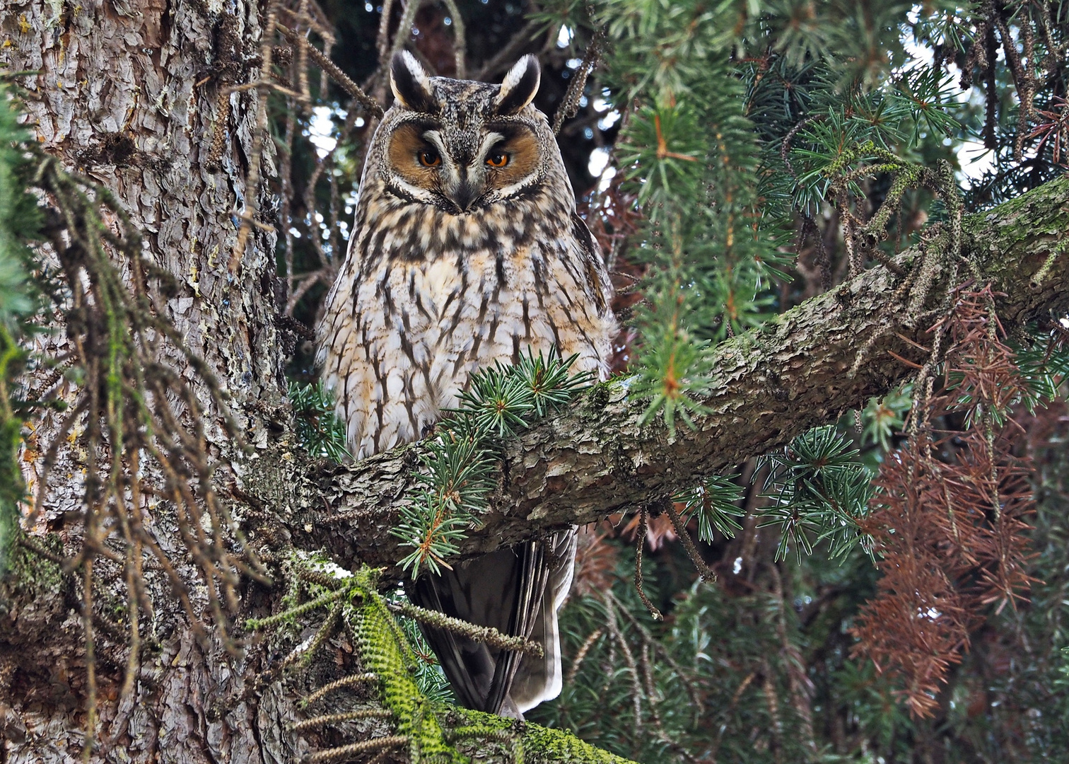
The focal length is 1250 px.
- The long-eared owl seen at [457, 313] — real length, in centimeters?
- 34.5 cm
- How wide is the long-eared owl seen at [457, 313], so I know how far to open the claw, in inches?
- 6.3 in
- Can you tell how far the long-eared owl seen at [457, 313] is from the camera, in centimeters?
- 65.3 cm
